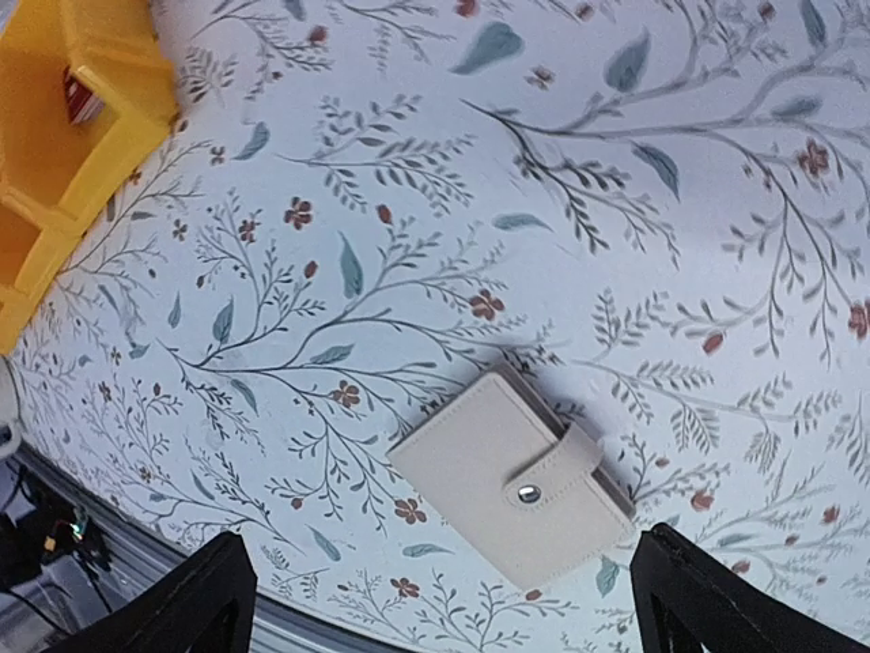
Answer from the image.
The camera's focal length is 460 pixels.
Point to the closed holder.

[515, 476]

